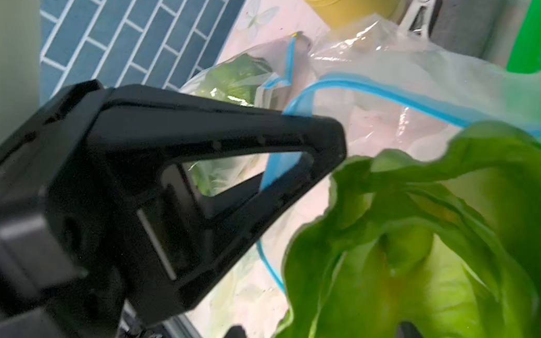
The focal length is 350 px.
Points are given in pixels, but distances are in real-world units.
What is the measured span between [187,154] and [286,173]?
0.04 metres

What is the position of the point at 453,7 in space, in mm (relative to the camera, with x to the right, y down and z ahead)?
(210, -173, 366)

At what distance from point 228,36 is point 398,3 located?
1.397ft

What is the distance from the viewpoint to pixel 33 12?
10.5cm

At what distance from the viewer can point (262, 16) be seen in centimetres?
69.1

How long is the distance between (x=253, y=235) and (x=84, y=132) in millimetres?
59

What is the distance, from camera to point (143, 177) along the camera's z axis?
109mm

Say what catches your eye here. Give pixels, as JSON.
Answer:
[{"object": "chinese cabbage", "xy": [445, 245]}]

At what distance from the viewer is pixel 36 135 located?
0.11 m

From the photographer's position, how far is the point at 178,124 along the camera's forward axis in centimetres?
10.8

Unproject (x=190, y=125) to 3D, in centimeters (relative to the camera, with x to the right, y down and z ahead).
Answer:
(-2.3, -1.2, 10.7)

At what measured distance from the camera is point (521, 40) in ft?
0.84

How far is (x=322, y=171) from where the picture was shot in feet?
0.41

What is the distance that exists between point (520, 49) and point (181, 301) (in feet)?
0.97

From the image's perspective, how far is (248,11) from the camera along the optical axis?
2.386 feet
